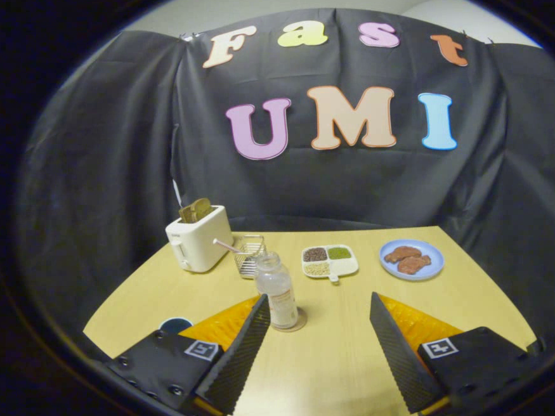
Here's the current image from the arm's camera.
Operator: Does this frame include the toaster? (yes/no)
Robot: yes
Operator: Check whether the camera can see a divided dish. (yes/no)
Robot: yes
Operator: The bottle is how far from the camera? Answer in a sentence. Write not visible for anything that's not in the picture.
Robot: The bottle sits about 30.1 cm away.
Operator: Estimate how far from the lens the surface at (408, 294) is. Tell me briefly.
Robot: Around 36.7 cm.
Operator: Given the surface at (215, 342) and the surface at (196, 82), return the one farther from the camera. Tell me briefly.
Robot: Farther: the surface at (196, 82)
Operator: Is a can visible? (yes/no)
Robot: no
